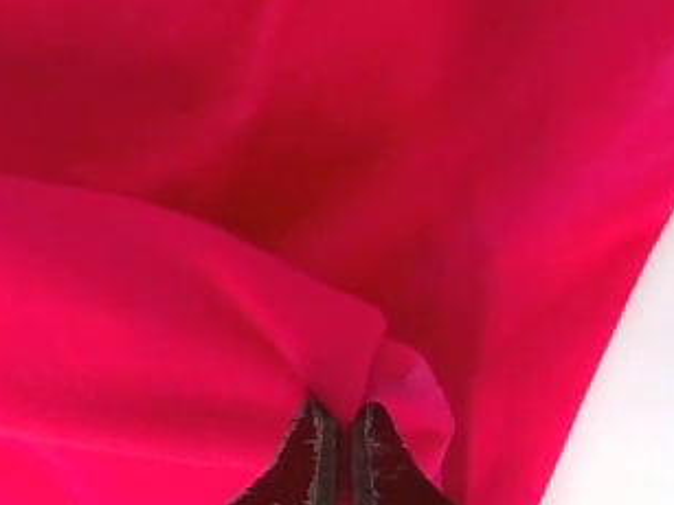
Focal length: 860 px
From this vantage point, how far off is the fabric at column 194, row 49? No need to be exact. Around 20 centimeters
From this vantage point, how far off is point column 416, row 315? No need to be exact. Around 20 centimeters
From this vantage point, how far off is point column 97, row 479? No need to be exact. Around 20 centimeters
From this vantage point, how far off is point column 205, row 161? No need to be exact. Around 21 centimeters
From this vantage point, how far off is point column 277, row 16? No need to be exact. Around 19 centimeters
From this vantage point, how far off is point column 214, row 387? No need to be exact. Around 16 centimeters
